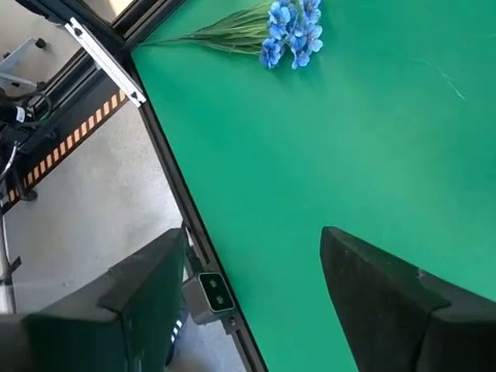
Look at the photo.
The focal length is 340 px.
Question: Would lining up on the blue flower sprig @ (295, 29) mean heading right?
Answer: yes

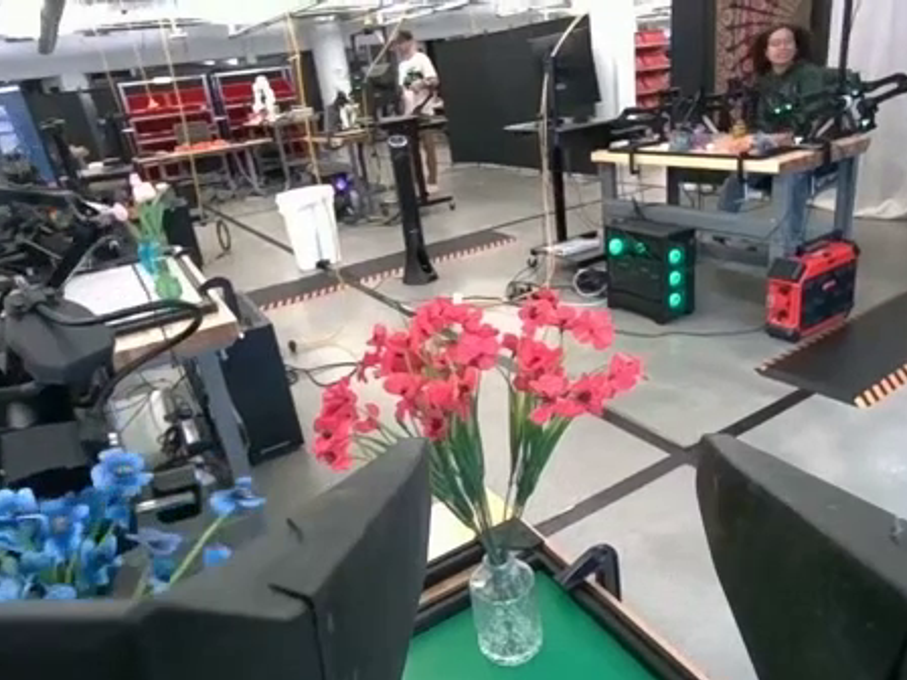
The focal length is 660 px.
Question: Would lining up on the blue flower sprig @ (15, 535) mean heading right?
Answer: no

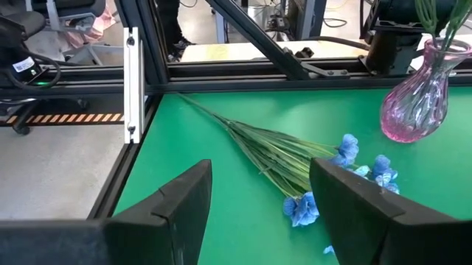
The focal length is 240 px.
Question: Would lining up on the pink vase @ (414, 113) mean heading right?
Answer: yes

